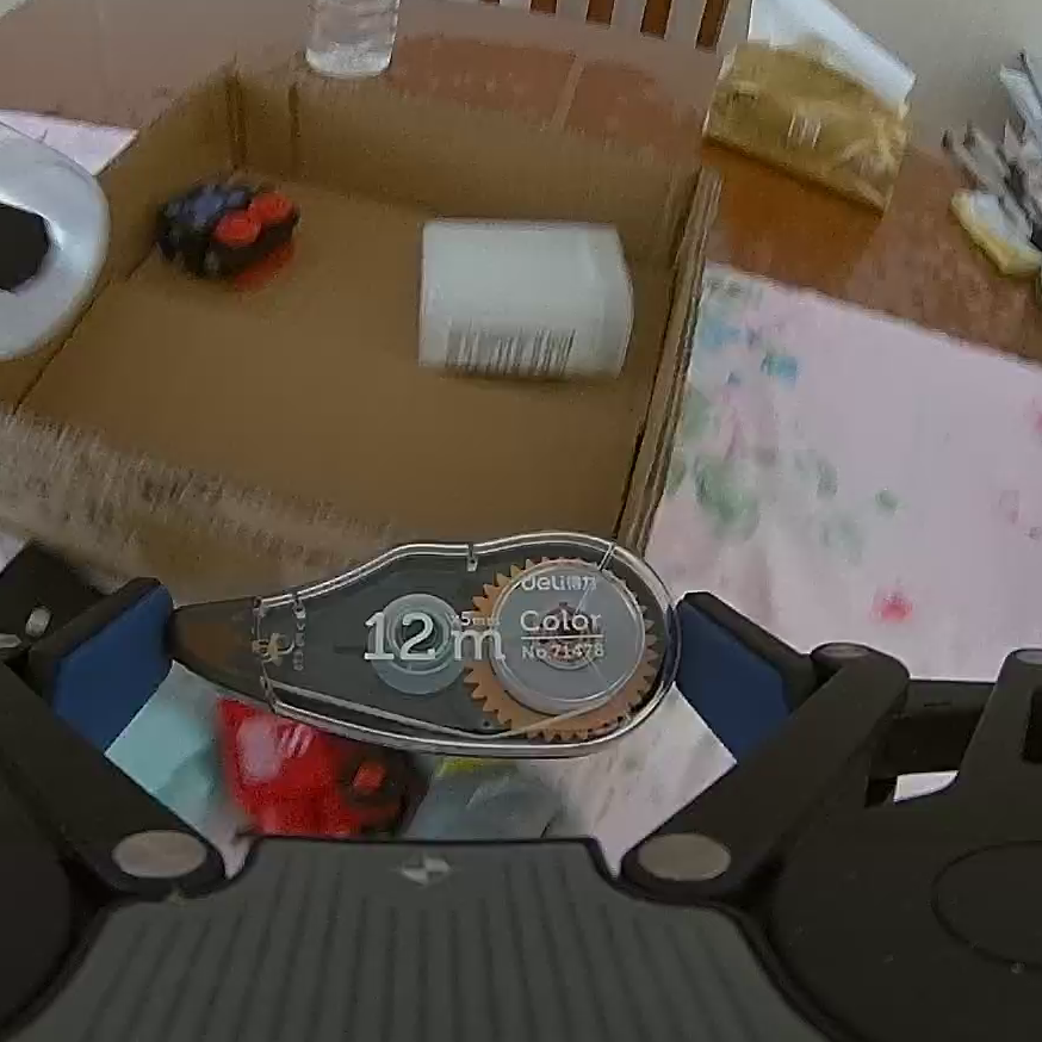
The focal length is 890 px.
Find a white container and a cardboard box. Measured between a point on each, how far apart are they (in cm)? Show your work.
White container: at (516, 298), depth ~ 34.2 cm
Cardboard box: at (212, 438), depth ~ 33.5 cm
Offset across the image ~ 12.9 cm
Depth offset = 34.2 - 33.5 = 0.7 cm
Straight-line distance = sqrt(offset across the image**2 + depth offset**2) = sqrt(12.9**2 + 0.7**2) = 12.9 cm
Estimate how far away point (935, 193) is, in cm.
53.8
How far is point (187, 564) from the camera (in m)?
0.274
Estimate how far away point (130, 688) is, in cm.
11.9
